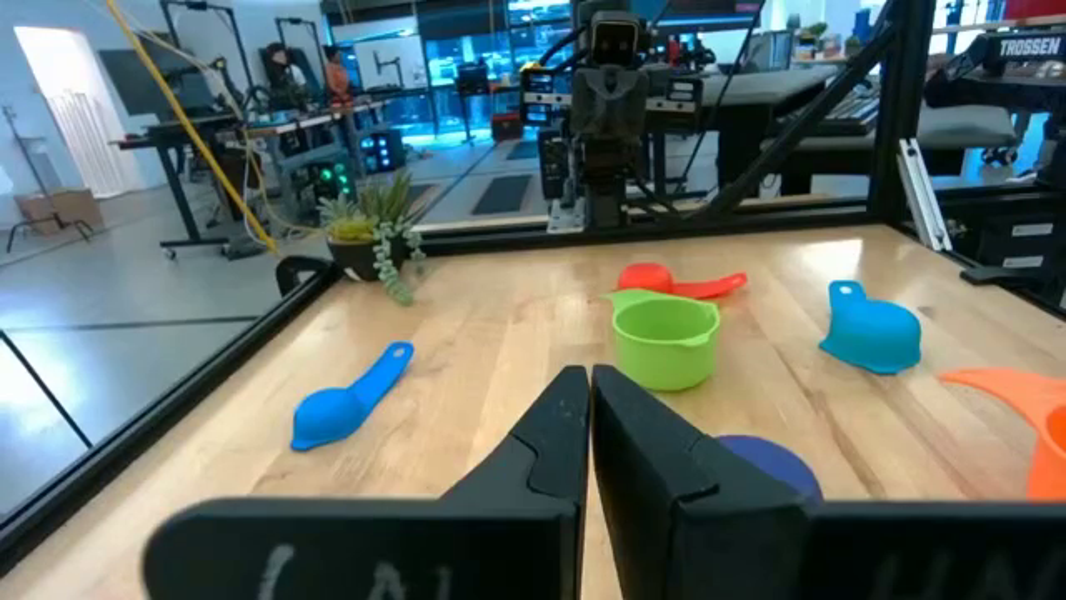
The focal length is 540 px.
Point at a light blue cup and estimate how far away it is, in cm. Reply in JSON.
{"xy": [875, 330], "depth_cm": 39.8}
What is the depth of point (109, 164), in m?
4.697
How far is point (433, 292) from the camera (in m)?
0.646
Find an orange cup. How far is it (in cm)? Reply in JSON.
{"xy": [1030, 392], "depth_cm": 27.5}
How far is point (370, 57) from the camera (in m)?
4.830
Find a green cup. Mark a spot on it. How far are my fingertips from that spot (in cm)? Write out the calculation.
Where the fingertips would meet: at (587, 399), depth ~ 11.0 cm
Green cup: at (663, 324), depth ~ 43.6 cm
Forward = object depth - fingertip depth = 43.6 - 11.0 = 32.6 cm
Right of the fingertips ~ 9.2 cm
Down from the fingertips ~ -0.4 cm
Total distance = sqrt(forward**2 + right**2 + down**2) = sqrt(32.6**2 + 9.2**2 + (-0.4)**2) = 33.9 cm
